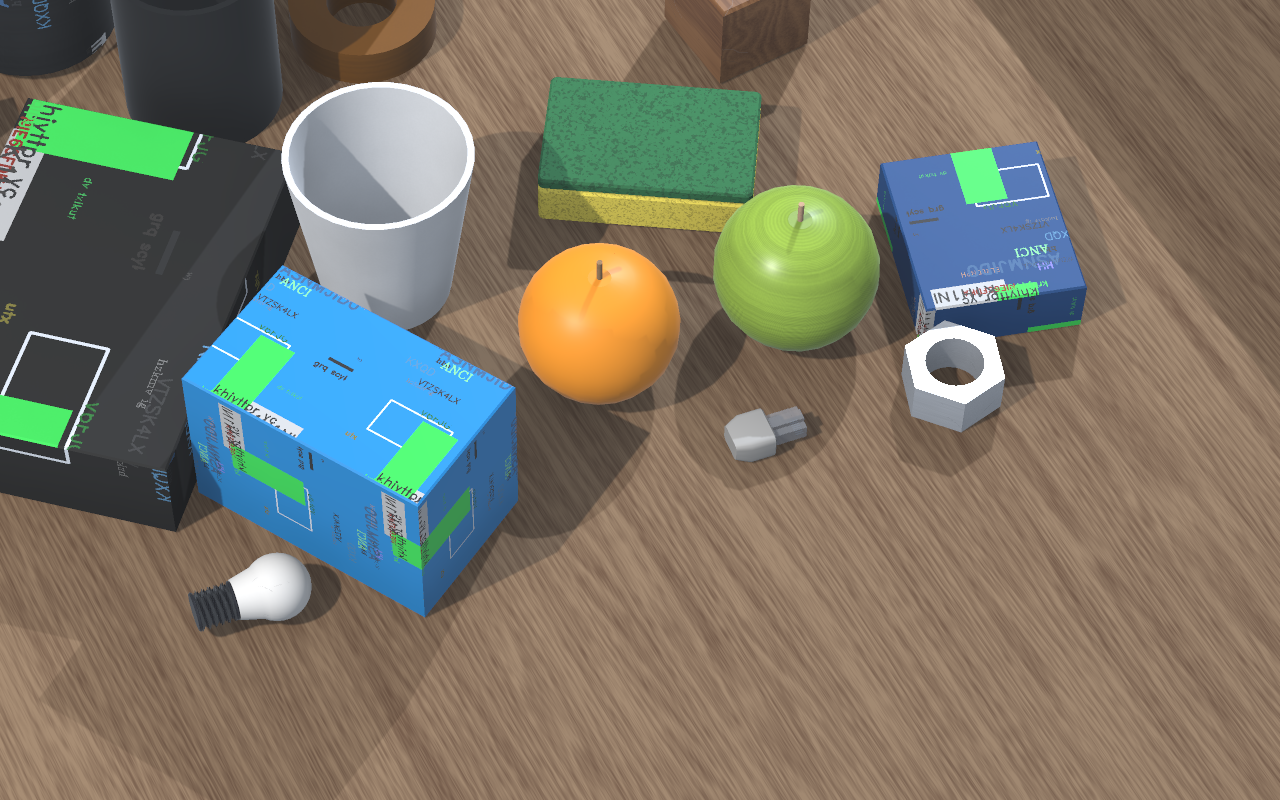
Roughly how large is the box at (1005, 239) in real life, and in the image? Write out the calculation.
True size ≈ 7.5 cm
Endpoints: (894, 256), (1067, 231)
Size in pixels = √((1067 − 894)² + (256 − 231)²) = 175 px
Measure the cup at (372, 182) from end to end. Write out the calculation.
True size ≈ 9.3 cm
Endpoints: (351, 300), (391, 82)
Size in pixels = √((391 − 351)² + (300 − 82)²) = 222 px
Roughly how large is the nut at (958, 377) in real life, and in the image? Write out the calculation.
True size ≈ 4.3 cm
Endpoints: (903, 360), (1002, 392)
Size in pixels = √((1002 − 903)² + (392 − 360)²) = 104 px
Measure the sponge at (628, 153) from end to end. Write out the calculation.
True size ≈ 9.4 cm
Endpoints: (542, 147), (756, 163)
Size in pixels = √((756 − 542)² + (163 − 147)²) = 215 px
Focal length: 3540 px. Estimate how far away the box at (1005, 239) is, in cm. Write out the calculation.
Depth = focal length × true size ÷ size in pixels = 3540 × 7.5 ÷ 175 = 151.7 cm
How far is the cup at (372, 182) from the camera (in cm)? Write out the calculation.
Depth = focal length × true size ÷ size in pixels = 3540 × 9.3 ÷ 222 = 148.3 cm
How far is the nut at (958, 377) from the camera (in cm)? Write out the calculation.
Depth = focal length × true size ÷ size in pixels = 3540 × 4.3 ÷ 104 = 146.4 cm
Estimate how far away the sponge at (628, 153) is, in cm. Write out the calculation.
Depth = focal length × true size ÷ size in pixels = 3540 × 9.4 ÷ 215 = 154.8 cm
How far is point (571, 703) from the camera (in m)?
1.408
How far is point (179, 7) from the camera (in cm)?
159.2
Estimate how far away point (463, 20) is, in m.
1.622
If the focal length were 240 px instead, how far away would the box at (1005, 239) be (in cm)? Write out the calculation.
Depth = focal length × true size ÷ size in pixels = 240 × 7.5 ÷ 175 = 10.3 cm
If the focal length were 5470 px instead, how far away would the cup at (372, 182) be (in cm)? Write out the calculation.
Depth = focal length × true size ÷ size in pixels = 5470 × 9.3 ÷ 222 = 229.1 cm
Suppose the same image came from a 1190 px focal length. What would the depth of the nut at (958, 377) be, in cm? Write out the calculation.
Depth = focal length × true size ÷ size in pixels = 1190 × 4.3 ÷ 104 = 49.2 cm
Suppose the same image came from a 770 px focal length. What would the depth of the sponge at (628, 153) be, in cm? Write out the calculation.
Depth = focal length × true size ÷ size in pixels = 770 × 9.4 ÷ 215 = 33.7 cm
